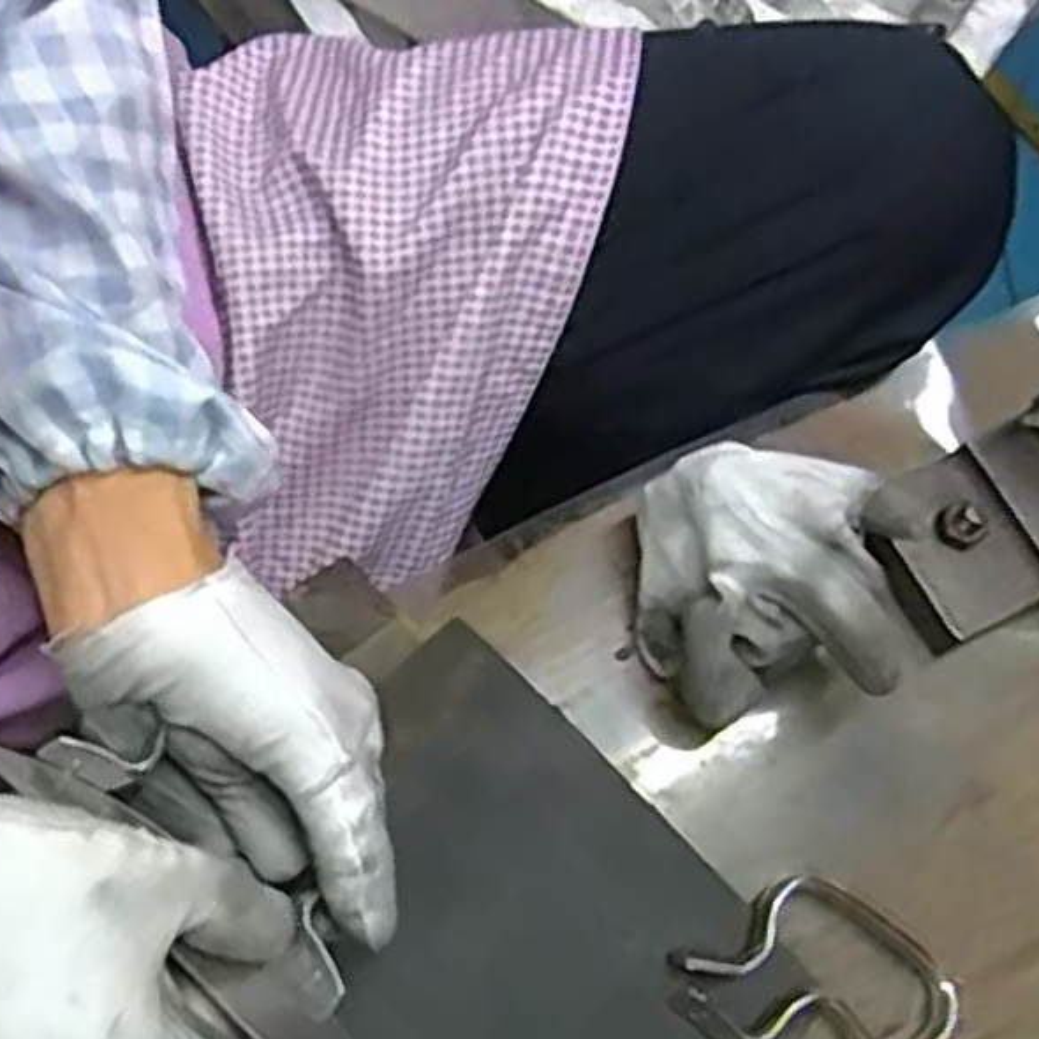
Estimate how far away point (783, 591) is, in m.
0.382
